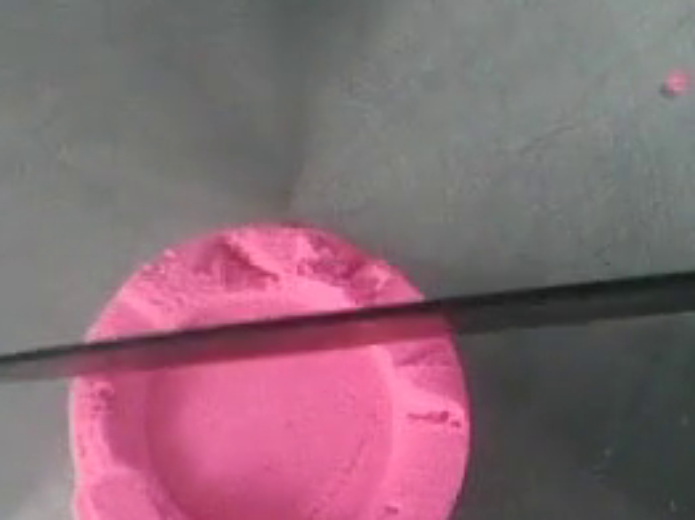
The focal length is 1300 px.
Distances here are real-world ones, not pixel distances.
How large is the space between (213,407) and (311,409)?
1.5 centimetres

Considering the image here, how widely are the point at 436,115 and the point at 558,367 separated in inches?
2.05

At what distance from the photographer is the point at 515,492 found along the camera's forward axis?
0.737 feet

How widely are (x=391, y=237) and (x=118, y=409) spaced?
6.6 cm

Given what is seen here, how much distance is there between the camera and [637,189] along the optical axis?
24.4 centimetres

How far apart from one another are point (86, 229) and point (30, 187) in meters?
0.013

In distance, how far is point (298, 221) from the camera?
237 mm

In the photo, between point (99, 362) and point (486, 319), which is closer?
point (99, 362)

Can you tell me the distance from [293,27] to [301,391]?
8.1cm

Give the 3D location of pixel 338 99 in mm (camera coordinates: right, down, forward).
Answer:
(-2, -30, 245)

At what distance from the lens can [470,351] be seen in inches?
9.13

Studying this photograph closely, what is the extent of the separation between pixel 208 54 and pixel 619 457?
0.105 m

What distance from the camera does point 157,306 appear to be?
0.650ft

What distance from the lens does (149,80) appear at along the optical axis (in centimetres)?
24.3

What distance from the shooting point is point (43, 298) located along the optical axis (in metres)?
0.229

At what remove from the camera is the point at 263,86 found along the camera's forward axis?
0.244m

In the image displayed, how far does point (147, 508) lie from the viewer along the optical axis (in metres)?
0.189

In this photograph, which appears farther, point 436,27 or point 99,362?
point 436,27

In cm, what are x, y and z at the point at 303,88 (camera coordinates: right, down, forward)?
(-0.8, -3.2, 24.5)

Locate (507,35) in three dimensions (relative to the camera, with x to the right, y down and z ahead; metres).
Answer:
(0.030, -0.042, 0.251)
